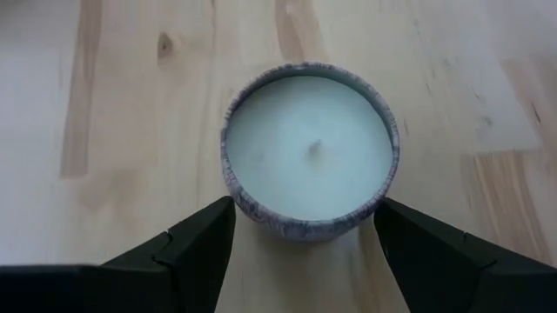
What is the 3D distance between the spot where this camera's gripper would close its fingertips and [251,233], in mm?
26

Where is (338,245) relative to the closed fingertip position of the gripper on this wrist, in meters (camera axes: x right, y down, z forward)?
(0.013, 0.016, 0.005)

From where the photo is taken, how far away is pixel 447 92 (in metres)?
0.139

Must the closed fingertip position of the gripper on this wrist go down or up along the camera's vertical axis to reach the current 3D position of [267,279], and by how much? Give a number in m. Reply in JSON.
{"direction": "down", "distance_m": 0.028}

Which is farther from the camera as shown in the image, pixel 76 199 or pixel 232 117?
pixel 76 199

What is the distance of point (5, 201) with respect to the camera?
12.1 cm

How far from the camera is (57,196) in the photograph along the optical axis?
12.1 centimetres

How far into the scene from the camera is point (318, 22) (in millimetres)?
155

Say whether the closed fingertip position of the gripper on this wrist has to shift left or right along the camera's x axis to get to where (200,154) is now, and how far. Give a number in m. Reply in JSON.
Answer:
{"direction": "left", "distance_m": 0.046}

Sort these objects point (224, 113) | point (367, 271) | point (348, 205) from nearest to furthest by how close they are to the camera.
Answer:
point (348, 205) < point (367, 271) < point (224, 113)

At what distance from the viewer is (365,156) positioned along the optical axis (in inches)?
3.77

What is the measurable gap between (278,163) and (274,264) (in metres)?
0.044

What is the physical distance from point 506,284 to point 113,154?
0.470 ft

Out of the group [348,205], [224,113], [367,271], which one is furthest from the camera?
[224,113]

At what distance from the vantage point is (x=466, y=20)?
154 mm

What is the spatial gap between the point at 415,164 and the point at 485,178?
3.1 cm

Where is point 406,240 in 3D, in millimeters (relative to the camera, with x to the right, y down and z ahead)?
(38, 24, 84)

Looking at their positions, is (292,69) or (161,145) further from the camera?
(161,145)

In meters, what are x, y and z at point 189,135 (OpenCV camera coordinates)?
(-0.043, -0.011, 0.131)

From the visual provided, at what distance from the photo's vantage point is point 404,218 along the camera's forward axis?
8.6 centimetres

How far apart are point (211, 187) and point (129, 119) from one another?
0.178ft

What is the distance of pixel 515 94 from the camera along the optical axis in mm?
138

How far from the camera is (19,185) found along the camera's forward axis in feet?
0.404

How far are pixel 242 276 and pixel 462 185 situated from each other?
10.1cm

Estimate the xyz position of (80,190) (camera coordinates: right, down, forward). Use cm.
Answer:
(-8.8, 1.4, 12.2)
